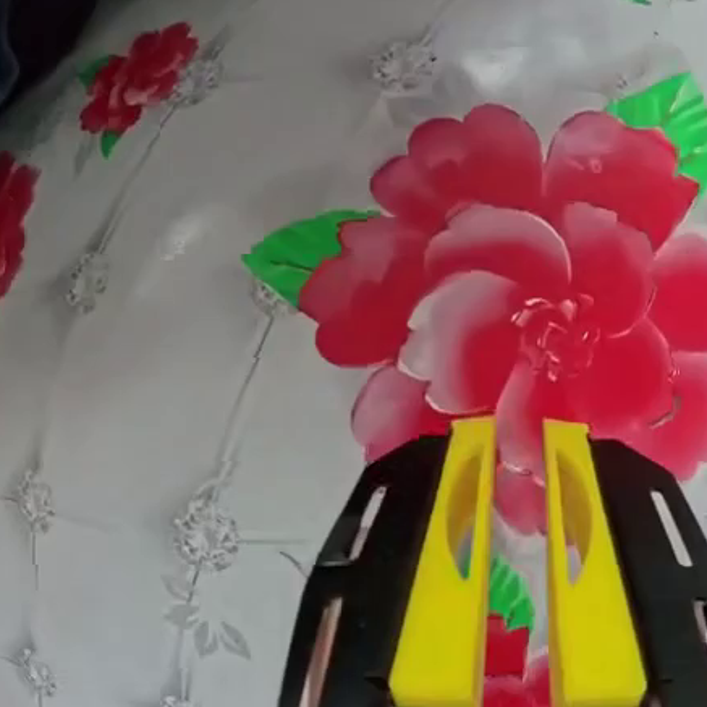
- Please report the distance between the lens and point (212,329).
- 224 mm.
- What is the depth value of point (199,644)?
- 212 mm.
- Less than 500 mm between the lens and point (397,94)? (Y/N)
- Y.
